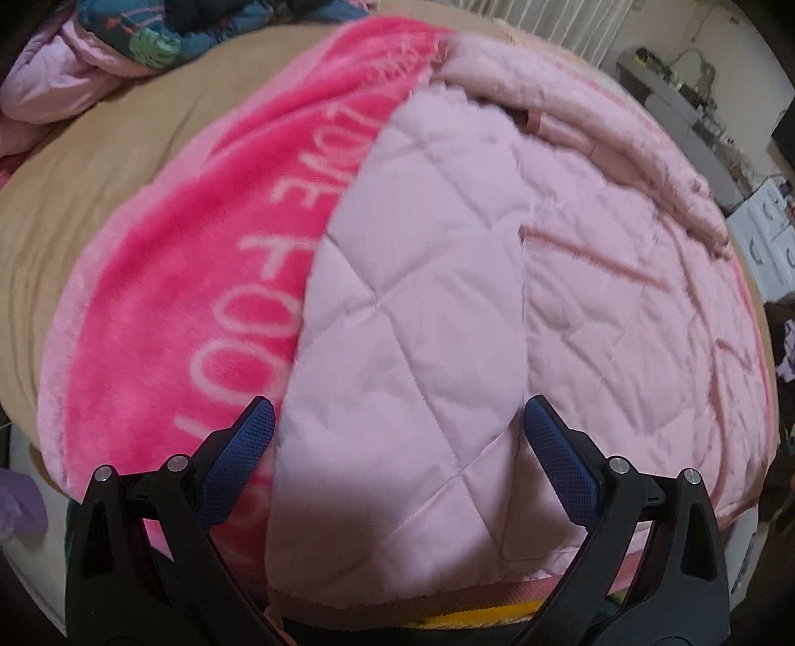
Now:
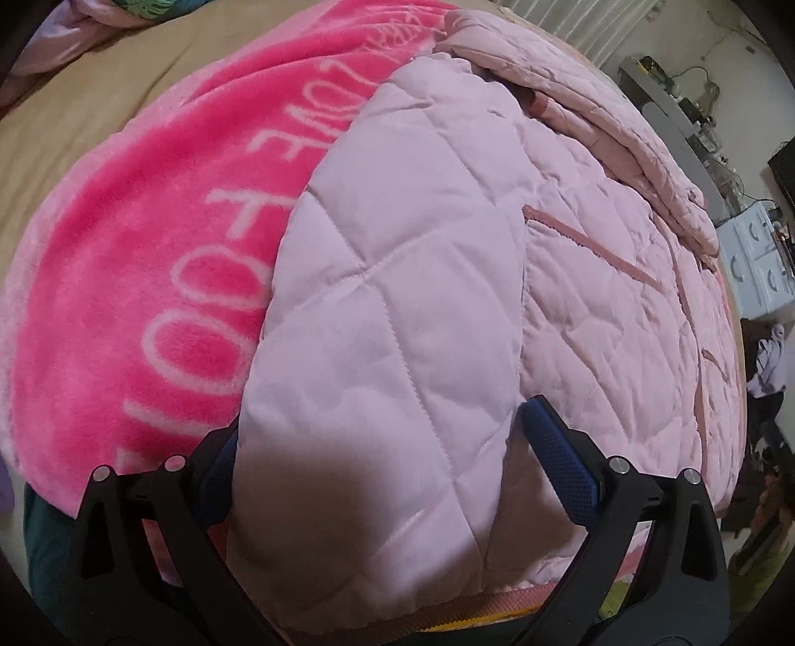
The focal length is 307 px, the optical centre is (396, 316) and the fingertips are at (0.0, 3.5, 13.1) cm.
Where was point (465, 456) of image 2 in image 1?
[469, 451]
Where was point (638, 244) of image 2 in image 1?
[639, 246]
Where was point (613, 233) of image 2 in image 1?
[611, 240]
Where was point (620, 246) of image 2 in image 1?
[618, 252]
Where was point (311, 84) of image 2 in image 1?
[321, 131]
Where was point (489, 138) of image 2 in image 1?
[484, 167]
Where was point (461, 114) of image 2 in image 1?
[456, 147]
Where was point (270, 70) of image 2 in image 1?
[282, 121]
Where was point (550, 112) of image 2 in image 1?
[544, 129]
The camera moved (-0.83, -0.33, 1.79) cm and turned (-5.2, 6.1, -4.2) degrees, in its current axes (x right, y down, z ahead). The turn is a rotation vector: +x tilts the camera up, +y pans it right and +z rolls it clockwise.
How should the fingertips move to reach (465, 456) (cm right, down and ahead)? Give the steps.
Match in image 1: (469, 451)
Lens distortion: small
With the camera's turn undone = (469, 451) rotated by (5.2, -6.1, 4.2) degrees = (425, 420)
Parallax in x = 425 - 465 = -40 px
Pixels from centre = 425 - 396 = 29 px
Depth = (focal length * move right - pixels from centre * move ahead) / parallax = (307 * (-0.83) - 29 * 1.79) / (-40) = (-254.81 - 51.91) / (-40) = -306.72 / (-40) = 7.7 cm
Right of the camera ≈ 1.9 cm
Down from the camera ≈ 3.9 cm
From the fingertips = (right, down, depth) - fingertips = (1.9, 3.9, 7.7) - (0.0, 3.5, 13.1) = (1.9, 0.4, -5.4) cm
Between the fingers? no
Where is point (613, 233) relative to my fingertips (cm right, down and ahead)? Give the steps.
Match in image 1: (611, 240)
Lens distortion: noticeable, but triangulation still works here
With the camera's turn undone = (611, 240) rotated by (5.2, -6.1, 4.2) degrees = (575, 230)
Parallax in x = 575 - 613 = -38 px
Pixels from centre = 575 - 396 = 179 px
Depth = (focal length * move right - pixels from centre * move ahead) / parallax = (307 * (-0.83) - 179 * 1.79) / (-38) = (-254.81 - 320.41) / (-38) = -575.22 / (-38) = 15.1 cm
Right of the camera ≈ 13.6 cm
Down from the camera ≈ -5.2 cm
From the fingertips = (right, down, depth) - fingertips = (13.6, -5.2, 15.1) - (0.0, 3.5, 13.1) = (13.6, -8.7, 2.0) cm
Between the fingers? no
